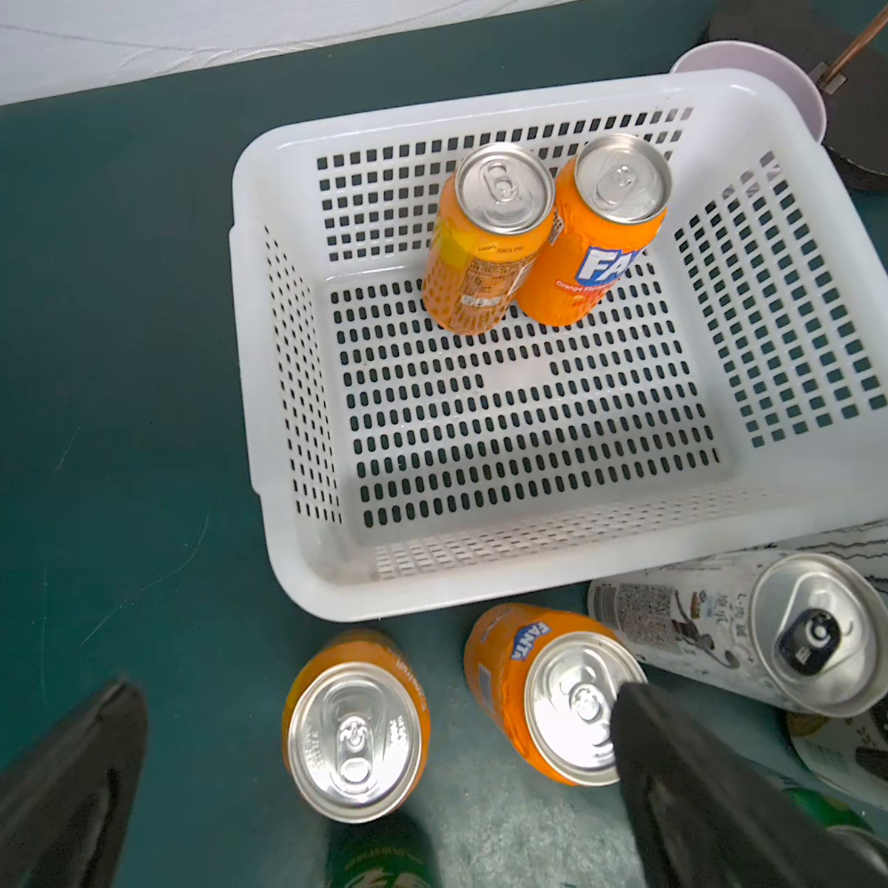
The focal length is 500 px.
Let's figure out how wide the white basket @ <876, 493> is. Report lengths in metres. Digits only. 0.342
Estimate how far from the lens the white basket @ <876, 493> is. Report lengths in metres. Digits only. 0.238
